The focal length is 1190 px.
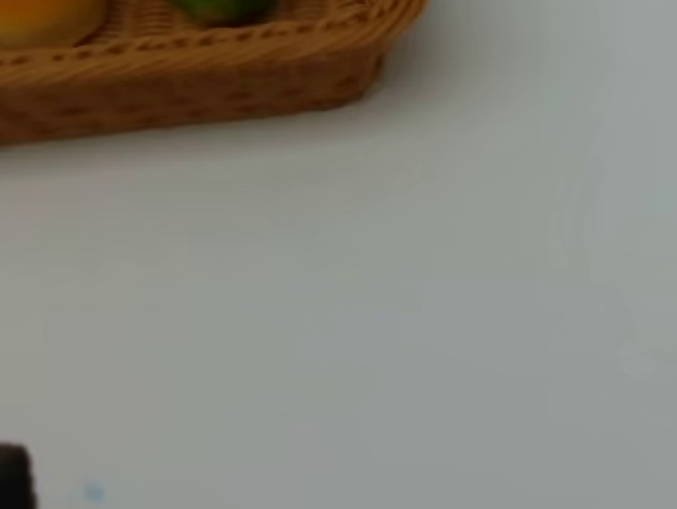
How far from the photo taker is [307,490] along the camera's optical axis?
1.392 feet

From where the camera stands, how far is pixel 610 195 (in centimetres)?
49.2

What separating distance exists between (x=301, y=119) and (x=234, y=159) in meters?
0.037

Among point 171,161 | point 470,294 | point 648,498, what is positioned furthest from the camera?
point 171,161

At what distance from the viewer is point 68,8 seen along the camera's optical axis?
22.03 inches

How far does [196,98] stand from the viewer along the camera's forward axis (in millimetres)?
529

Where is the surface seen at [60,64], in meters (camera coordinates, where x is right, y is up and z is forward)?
(-0.112, 0.077, 0.488)

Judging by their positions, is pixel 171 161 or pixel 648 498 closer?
pixel 648 498

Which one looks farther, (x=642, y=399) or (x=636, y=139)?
(x=636, y=139)

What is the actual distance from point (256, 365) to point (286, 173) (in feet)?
0.339

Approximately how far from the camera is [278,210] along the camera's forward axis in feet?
1.690

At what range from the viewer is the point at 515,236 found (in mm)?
486

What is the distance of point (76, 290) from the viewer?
502mm

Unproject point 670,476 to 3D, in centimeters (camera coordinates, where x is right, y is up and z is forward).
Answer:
(11.3, -7.5, 40.5)

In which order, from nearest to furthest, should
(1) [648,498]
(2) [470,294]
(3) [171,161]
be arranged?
(1) [648,498], (2) [470,294], (3) [171,161]

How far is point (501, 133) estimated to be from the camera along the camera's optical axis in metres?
0.527

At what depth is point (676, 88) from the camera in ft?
1.737

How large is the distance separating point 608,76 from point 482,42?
0.215ft

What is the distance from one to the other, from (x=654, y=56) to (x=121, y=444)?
0.965 feet

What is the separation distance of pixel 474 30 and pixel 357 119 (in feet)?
0.266

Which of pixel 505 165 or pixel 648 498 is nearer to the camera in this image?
pixel 648 498

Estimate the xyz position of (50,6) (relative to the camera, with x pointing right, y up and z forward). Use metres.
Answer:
(-0.131, 0.114, 0.554)

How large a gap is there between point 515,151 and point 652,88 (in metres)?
0.073
